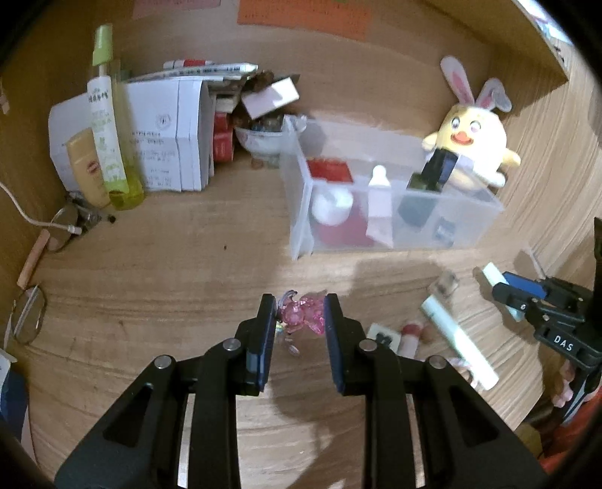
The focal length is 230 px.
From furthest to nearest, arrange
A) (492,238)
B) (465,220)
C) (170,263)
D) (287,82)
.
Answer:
(492,238)
(287,82)
(465,220)
(170,263)

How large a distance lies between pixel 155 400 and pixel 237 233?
18.1 cm

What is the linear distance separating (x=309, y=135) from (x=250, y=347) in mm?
267

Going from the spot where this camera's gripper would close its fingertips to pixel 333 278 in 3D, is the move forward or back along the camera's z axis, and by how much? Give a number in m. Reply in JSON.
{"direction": "forward", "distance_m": 0.064}

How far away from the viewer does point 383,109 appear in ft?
1.200

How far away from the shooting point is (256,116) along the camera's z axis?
0.271 metres

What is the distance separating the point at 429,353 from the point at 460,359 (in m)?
0.028

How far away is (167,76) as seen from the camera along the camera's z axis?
168 mm

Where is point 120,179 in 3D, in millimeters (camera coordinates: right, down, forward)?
(-200, -71, 192)

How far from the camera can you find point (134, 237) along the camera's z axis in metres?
0.192

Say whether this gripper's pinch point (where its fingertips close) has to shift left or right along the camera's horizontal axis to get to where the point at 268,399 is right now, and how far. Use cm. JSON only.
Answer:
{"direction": "left", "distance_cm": 2.0}

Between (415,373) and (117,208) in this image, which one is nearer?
(415,373)

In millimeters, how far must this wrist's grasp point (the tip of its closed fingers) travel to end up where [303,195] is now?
71

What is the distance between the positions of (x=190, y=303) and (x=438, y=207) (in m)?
0.227

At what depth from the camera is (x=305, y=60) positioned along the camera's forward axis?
28.5 cm

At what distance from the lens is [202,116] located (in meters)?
0.198

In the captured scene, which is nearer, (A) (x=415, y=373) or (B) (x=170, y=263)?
(A) (x=415, y=373)

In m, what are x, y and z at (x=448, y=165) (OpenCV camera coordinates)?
(0.186, -0.098, 0.236)

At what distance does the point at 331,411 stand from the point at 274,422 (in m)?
0.036

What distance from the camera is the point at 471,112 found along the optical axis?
288 mm

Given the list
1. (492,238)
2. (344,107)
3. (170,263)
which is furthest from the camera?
(344,107)

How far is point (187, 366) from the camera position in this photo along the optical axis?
65mm

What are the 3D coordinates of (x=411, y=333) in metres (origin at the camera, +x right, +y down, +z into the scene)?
(0.081, 0.066, 0.147)

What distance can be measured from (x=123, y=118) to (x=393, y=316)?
1.054 feet

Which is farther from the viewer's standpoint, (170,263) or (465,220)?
(465,220)

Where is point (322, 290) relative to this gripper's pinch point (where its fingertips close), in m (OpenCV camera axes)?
(0.018, 0.003, 0.053)

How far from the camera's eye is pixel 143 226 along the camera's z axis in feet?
0.667
